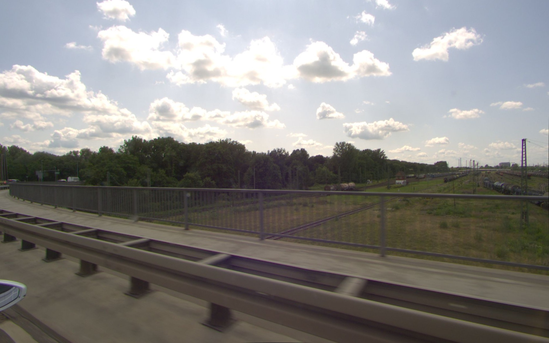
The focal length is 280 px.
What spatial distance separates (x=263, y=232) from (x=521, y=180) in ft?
137

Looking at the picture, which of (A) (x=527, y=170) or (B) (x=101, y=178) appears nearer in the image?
(A) (x=527, y=170)

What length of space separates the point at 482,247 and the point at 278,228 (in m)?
29.5

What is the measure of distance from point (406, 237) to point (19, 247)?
145ft

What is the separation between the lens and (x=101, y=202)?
9.74m

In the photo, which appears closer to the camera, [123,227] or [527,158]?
[123,227]

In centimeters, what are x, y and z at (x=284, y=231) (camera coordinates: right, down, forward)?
(161, 922, 4865)

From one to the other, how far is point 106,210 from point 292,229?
141ft

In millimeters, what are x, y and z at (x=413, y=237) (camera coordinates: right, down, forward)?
(20647, 8663, 41970)

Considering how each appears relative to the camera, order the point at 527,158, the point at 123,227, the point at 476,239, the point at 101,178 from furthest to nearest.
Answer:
the point at 101,178 > the point at 527,158 > the point at 476,239 > the point at 123,227

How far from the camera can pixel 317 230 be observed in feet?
154

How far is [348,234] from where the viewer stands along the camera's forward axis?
4415 cm

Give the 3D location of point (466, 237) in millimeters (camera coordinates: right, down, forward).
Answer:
(27539, 8485, 40402)

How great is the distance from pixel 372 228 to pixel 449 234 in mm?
11301

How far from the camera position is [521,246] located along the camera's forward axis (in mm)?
33960

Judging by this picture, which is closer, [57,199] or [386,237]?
[57,199]

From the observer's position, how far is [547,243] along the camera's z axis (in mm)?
34649

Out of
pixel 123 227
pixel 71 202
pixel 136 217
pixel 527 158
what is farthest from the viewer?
pixel 527 158

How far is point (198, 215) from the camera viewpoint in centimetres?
671

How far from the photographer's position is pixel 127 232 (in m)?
6.93

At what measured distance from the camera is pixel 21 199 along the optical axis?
1806 cm

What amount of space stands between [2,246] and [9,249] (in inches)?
17.4

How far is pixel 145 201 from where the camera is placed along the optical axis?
8.13m
